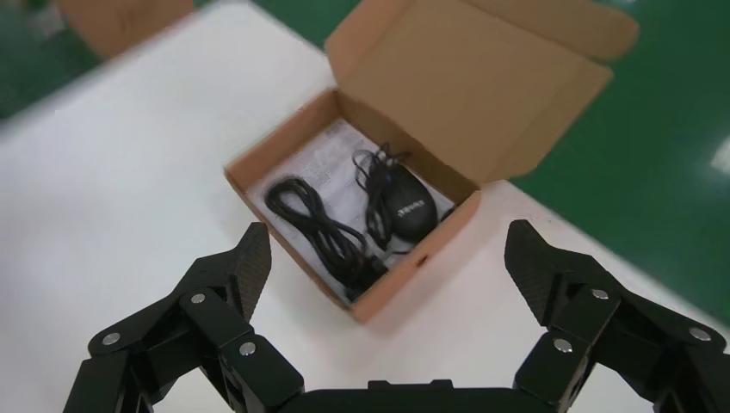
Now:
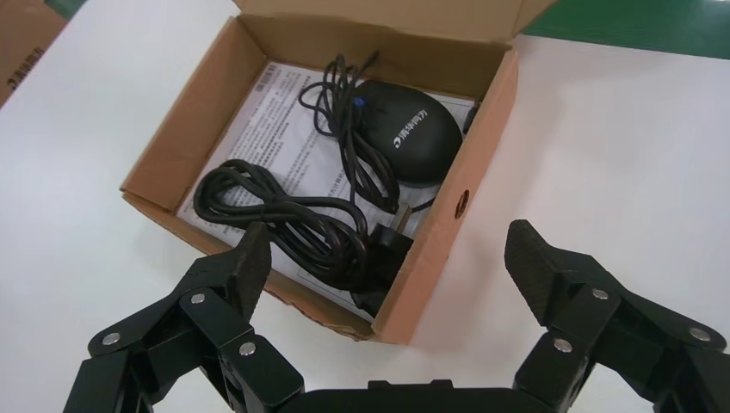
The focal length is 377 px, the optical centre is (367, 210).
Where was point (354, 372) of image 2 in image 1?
[326, 331]
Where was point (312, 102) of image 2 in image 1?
[359, 161]
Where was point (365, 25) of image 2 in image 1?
[409, 137]
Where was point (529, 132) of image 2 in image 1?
[476, 234]
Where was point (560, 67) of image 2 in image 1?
[508, 205]
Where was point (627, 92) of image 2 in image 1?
hidden
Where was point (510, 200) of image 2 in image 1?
[449, 270]
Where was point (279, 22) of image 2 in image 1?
[359, 107]
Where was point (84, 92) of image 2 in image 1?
[198, 73]
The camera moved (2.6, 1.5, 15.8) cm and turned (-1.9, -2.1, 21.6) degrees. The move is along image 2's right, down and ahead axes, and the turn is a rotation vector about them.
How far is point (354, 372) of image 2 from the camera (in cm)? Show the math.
Same point in image 1: (326, 331)
Lens distortion: small
Corrected for the turn = (326, 331) rotated by (1.9, 2.1, -21.6) degrees = (384, 321)
Disparity in y = 321 - 372 = -51 px
Pixels from centre = 321 - 210 = 111 px
Depth = (focal length · move down - pixels from centre · move ahead) / disparity = (377 · 1.5 - 111 · 15.8) / (-51) = (565.5 - 1753.8) / (-51) = -1188.3 / (-51) = 23.3 cm
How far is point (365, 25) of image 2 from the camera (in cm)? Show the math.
Same point in image 1: (409, 137)
Lens distortion: small
Corrected for the turn = (409, 137) rotated by (1.9, 2.1, -21.6) degrees = (391, 111)
Disparity in y = 111 - 25 = 86 px
Pixels from centre = 111 - 210 = -99 px
Depth = (focal length · move down - pixels from centre · move ahead) / disparity = (377 · 1.5 - (-99) · 15.8) / 86 = (565.5 - (-1564.2)) / 86 = 2129.7 / 86 = 24.8 cm
